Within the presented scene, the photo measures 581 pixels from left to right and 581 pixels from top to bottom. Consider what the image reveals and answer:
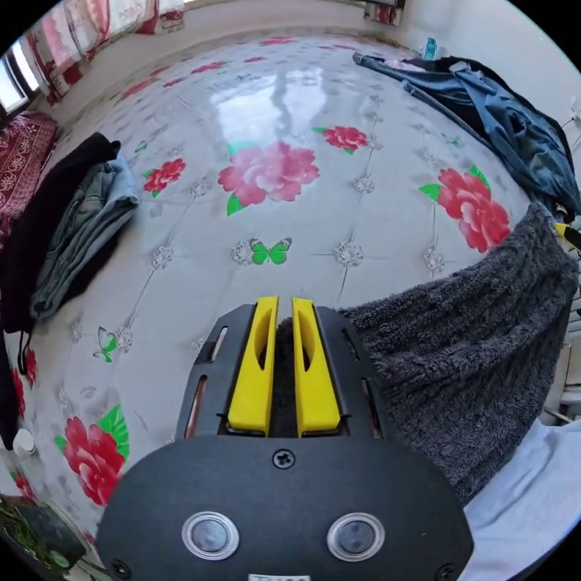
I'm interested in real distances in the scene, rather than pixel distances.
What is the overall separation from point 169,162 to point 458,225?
0.464 m

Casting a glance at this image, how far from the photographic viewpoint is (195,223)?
23.2cm

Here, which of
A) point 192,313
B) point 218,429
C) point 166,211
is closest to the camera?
point 218,429

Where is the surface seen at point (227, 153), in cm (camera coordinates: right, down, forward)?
(-9.6, -21.3, 27.0)

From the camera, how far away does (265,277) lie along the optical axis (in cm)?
21.0

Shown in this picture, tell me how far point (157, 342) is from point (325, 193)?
0.263m

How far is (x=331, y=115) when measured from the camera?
0.301 metres

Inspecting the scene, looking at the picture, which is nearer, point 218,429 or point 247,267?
point 218,429

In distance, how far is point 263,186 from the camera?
24.6 cm

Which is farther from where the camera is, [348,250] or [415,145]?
[415,145]

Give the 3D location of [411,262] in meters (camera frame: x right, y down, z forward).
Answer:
(0.141, -0.034, 0.215)

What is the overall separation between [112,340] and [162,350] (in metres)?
0.082

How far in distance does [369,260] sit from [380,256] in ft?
0.050

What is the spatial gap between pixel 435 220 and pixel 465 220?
67 millimetres

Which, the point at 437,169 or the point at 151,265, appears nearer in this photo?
the point at 151,265

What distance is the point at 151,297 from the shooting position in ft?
0.673

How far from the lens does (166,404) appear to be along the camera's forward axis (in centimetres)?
17.1

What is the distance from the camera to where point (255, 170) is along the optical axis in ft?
0.839

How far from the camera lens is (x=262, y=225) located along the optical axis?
22.9 centimetres

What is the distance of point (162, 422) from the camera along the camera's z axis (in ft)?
0.538

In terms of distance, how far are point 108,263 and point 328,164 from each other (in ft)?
1.116

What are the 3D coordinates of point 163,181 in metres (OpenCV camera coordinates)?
(-0.197, -0.173, 0.260)

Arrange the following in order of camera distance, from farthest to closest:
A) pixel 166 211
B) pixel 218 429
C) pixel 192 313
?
pixel 166 211 > pixel 192 313 > pixel 218 429
